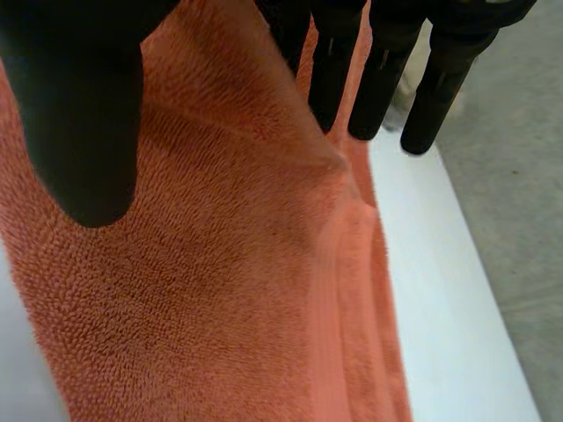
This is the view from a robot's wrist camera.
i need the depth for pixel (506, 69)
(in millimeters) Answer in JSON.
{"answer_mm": 657}
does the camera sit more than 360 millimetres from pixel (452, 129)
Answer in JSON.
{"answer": true}
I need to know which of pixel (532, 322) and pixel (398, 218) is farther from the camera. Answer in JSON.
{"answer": "pixel (532, 322)"}
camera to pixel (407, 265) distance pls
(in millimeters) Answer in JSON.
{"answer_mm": 373}
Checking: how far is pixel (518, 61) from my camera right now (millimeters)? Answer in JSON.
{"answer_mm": 643}
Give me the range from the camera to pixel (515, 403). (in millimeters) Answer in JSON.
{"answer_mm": 404}
